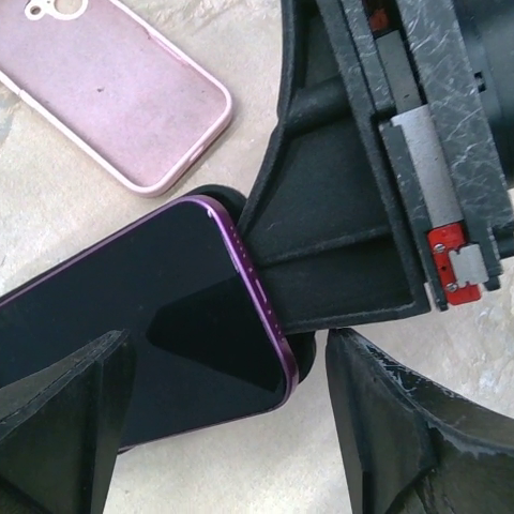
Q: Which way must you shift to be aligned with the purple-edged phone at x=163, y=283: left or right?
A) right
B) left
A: B
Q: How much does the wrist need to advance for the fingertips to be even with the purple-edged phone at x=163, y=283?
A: 0.6 in
